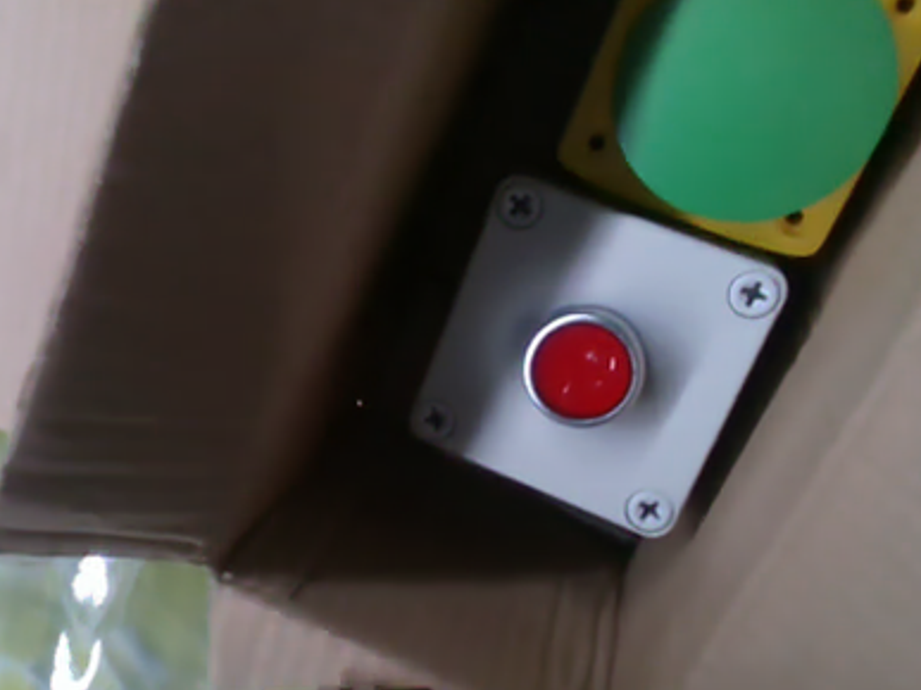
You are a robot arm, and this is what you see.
For the box at (826, 641) and the red button at (584, 362), whose distance to the camera is larger?
A) the red button
B) the box
-> A)
